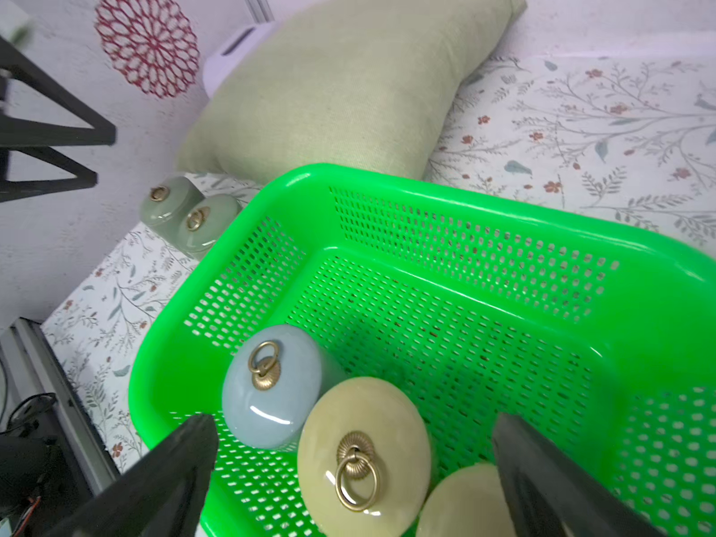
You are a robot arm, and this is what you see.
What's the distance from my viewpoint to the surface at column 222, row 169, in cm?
44.8cm
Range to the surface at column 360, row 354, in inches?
11.9in
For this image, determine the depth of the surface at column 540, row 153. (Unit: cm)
36.0cm
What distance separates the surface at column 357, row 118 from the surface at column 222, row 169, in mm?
244mm
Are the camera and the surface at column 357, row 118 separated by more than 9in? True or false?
true
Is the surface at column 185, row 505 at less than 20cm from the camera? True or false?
true
